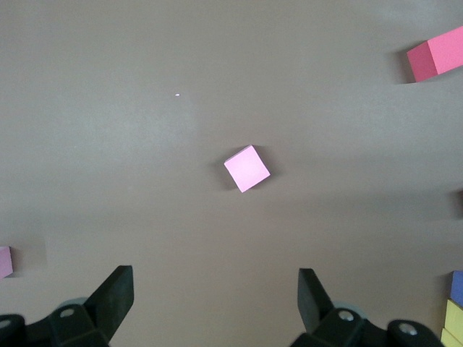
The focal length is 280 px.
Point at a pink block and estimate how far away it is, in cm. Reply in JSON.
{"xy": [246, 168], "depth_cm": 49.6}
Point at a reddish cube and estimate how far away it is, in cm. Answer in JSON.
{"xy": [434, 54], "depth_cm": 46.1}
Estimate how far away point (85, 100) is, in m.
0.552
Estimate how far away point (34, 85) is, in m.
0.552
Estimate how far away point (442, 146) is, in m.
0.536
